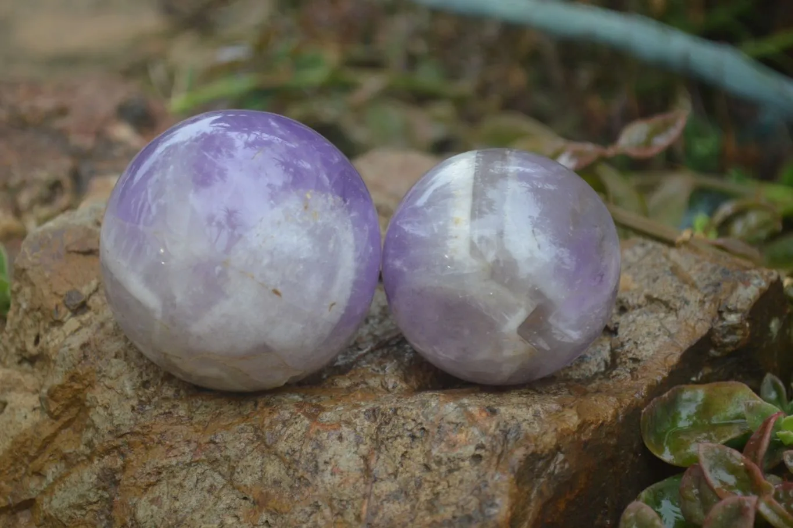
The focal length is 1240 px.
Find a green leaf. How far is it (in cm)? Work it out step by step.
Location: (695, 419)
Edge pixels: (645, 440), (757, 395)
Size in the image = √((757 - 645)² + (440 - 395)²) = 121 px
Actual size ≈ 2.4 cm
Depth = focal length · actual size / size in the image = 1240 · 2.4 / 121 = 24.6 cm
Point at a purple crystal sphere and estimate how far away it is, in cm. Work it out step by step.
Location: (241, 251)
Edge pixels: (134, 158), (345, 343)
Size in the image = √((345 - 134)² + (343 - 158)²) = 281 px
Actual size ≈ 5.4 cm
Depth = focal length · actual size / size in the image = 1240 · 5.4 / 281 = 23.8 cm
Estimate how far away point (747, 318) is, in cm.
27.1
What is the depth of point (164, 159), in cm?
24.3
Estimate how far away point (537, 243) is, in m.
0.239
